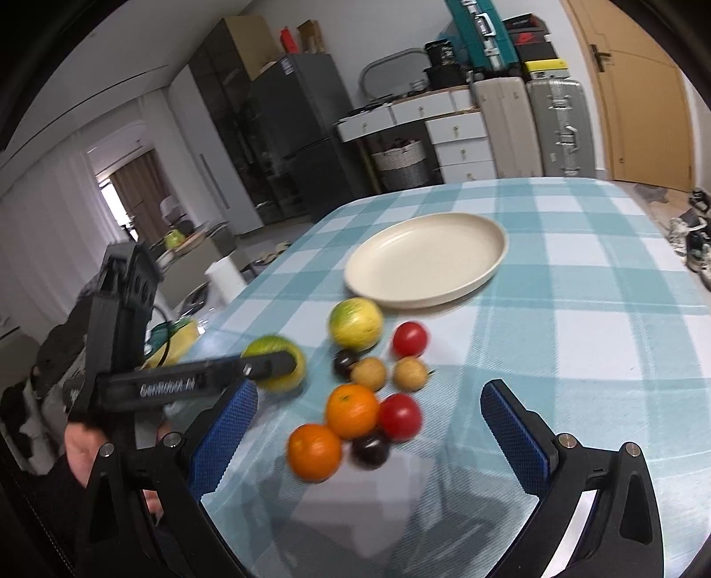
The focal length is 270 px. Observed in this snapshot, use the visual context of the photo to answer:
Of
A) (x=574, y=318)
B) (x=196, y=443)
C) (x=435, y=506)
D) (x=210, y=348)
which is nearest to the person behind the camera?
(x=196, y=443)

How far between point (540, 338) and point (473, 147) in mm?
1551

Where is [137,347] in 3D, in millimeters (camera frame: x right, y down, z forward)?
(-180, 30, 154)

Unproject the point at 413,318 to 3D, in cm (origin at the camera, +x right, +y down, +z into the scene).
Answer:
(4.3, 1.0, 25.9)

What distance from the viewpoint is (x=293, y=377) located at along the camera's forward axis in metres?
0.193

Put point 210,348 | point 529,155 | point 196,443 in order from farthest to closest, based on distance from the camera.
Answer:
point 529,155 > point 210,348 > point 196,443

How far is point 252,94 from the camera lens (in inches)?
64.54

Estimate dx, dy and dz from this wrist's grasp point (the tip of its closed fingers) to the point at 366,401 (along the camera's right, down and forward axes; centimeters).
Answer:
(-0.2, 2.4, 4.1)

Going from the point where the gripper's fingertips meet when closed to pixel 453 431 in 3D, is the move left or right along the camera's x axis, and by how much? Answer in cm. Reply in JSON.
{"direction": "right", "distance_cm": 5.4}

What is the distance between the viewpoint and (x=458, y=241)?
1.077 ft

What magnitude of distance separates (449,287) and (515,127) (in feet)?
4.754

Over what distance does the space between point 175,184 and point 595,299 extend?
3.552 metres

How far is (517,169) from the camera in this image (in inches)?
49.29

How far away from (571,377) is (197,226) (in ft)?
11.489

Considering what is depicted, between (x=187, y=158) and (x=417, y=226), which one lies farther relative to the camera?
(x=187, y=158)

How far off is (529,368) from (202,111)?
3.256 metres

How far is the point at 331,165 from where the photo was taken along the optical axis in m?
1.793

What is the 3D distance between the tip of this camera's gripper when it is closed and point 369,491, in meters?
0.080

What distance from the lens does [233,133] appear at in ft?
6.556

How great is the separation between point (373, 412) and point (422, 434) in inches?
1.44

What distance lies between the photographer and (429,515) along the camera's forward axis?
121 millimetres

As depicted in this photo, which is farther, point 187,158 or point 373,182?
point 187,158

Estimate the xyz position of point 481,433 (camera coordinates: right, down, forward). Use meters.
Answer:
(0.072, 0.080, 0.149)

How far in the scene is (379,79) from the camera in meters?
1.504

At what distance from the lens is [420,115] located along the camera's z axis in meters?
1.303

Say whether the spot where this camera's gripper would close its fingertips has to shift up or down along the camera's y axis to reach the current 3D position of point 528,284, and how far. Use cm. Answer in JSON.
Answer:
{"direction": "up", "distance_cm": 5.9}

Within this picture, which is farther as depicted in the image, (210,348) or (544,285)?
(210,348)
